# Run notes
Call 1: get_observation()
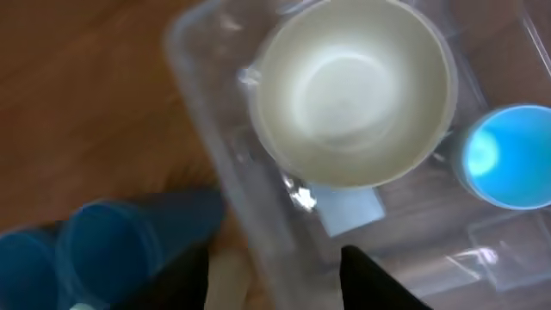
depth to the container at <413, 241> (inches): 13.1
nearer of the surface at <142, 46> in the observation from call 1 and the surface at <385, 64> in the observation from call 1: surface at <385, 64> in the observation from call 1
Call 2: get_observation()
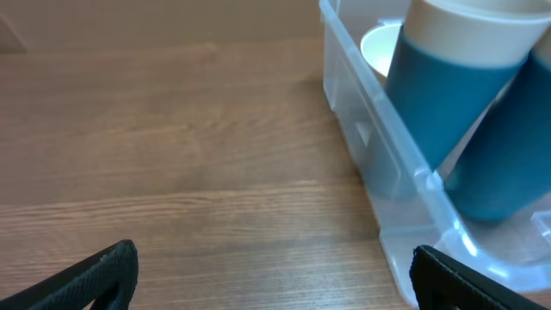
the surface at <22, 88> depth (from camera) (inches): 18.8
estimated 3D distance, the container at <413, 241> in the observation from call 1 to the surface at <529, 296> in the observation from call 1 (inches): 5.2
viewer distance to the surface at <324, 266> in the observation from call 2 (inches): 10.7
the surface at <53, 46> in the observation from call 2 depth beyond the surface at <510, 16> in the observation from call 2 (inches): 15.4
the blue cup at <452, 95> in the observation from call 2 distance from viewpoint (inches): 8.0
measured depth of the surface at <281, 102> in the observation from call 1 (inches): 11.3
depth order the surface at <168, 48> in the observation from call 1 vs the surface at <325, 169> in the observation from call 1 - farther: surface at <168, 48> in the observation from call 1
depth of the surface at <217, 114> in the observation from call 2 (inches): 16.7
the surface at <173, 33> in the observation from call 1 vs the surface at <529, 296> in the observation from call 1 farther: surface at <173, 33> in the observation from call 1
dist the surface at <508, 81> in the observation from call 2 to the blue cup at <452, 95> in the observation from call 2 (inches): 1.5
